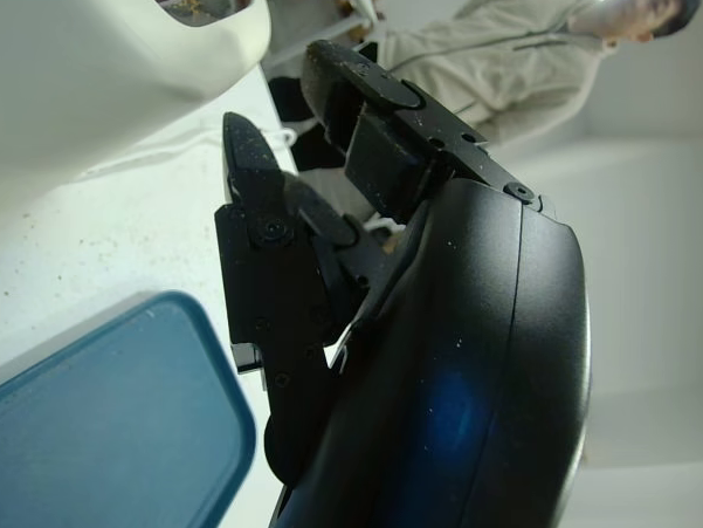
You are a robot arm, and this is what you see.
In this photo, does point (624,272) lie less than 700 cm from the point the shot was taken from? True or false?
true

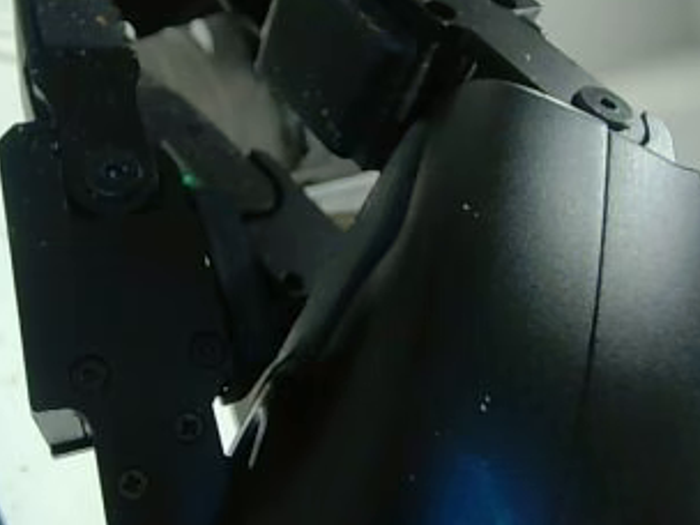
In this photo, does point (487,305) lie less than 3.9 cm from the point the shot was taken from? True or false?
false

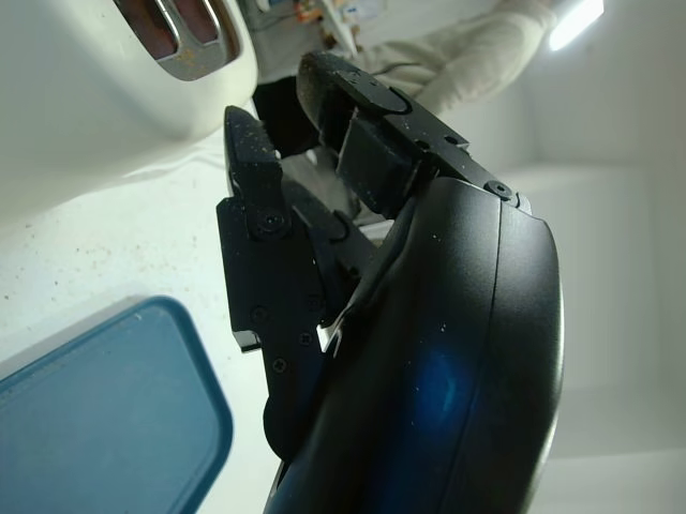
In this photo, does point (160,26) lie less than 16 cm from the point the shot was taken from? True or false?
true

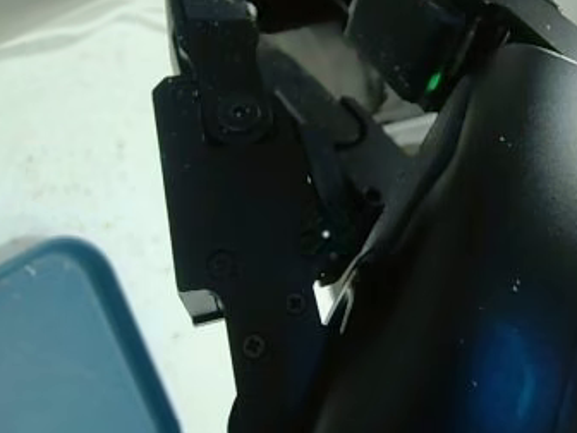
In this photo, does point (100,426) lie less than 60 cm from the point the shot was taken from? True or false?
true

